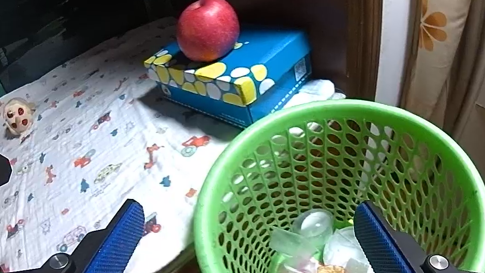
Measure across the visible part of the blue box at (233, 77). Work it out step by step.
True size ≈ 24.4 cm
Edge pixels: (165, 95), (309, 59)
Apparent size = √((309 - 165)² + (95 - 59)²) = 148 px
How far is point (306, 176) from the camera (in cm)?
36.6
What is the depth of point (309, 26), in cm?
38.6
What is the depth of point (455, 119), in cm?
71.6
